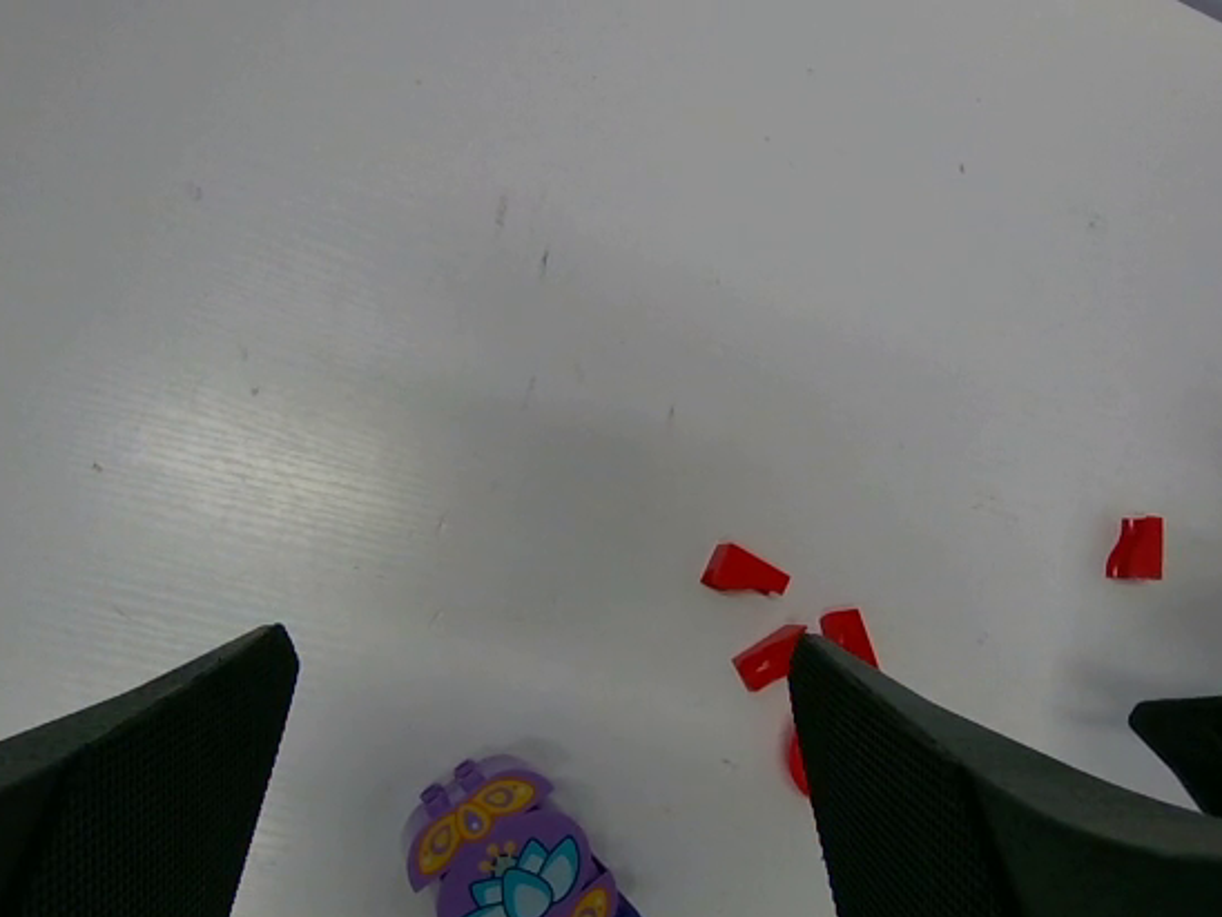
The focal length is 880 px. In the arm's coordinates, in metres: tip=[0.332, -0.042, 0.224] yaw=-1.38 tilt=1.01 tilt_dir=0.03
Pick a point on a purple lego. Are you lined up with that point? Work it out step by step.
Purple lego: pixel (538, 915)
Where the gripper would land if lowered vertically: (429, 640)
Error right in the picture: about 0.041 m
Error up in the picture: about -0.103 m
Picture right, in the arm's axes = (cos(yaw), sin(yaw)) = (cos(-1.38), sin(-1.38)) = (0.190, -0.982)
Picture up, in the arm's axes = (-sin(yaw), cos(yaw)) = (0.982, 0.190)
Move = error right * picture right + error up * picture up = 0.041 * (0.190, -0.982) + (-0.103) * (0.982, 0.190) = (-0.093, -0.060) m
Target = tip + move = (0.332, -0.042) + (-0.093, -0.060) = (0.239, -0.102) m
Length of the move = sqrt((-0.093)^2 + (-0.060)^2) = 0.111 m
Lined up (within 0.02 m)? 0.111 >= 0.02, so no
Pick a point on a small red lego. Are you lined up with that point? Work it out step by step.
Small red lego: pixel (736, 570)
Where the gripper would land if lowered vertically: (429, 640)
Error right in the picture: about 0.129 m
Error up in the picture: about 0.032 m
Picture right, in the arm's axes = (cos(yaw), sin(yaw)) = (cos(-1.38), sin(-1.38)) = (0.190, -0.982)
Picture up, in the arm's axes = (-sin(yaw), cos(yaw)) = (0.982, 0.190)
Move = error right * picture right + error up * picture up = 0.129 * (0.190, -0.982) + 0.032 * (0.982, 0.190) = (0.056, -0.121) m
Target = tip + move = (0.332, -0.042) + (0.056, -0.121) = (0.388, -0.163) m
Length of the move = sqrt(0.056^2 + (-0.121)^2) = 0.133 m
Lined up (within 0.02 m)? 0.133 >= 0.02, so no
